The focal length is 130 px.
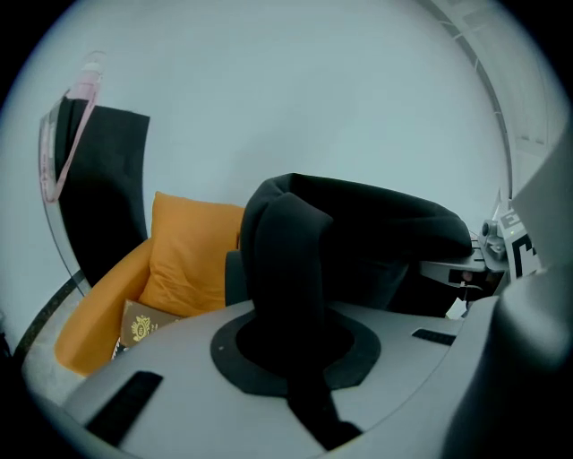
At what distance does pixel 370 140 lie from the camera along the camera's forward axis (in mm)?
434

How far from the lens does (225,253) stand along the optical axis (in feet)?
1.36

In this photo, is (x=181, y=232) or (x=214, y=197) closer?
(x=181, y=232)

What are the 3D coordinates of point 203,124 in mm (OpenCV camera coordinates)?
(-302, -379, 367)

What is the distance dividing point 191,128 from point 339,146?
55.8 cm

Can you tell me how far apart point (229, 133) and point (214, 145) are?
7.1 centimetres

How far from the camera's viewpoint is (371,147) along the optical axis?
1.465ft

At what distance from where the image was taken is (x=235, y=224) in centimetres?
43.1

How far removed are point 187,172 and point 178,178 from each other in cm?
5.1

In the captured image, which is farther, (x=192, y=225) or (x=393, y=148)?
(x=393, y=148)

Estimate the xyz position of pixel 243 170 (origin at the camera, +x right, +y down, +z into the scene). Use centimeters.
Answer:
(-16.3, -21.5, 45.9)

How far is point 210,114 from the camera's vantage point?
0.35 m

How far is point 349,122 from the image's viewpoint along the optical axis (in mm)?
403

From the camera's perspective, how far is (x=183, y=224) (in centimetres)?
36.7

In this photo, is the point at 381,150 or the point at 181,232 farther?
the point at 381,150

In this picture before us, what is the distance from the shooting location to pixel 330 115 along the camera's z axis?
391 millimetres

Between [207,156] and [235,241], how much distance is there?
334mm
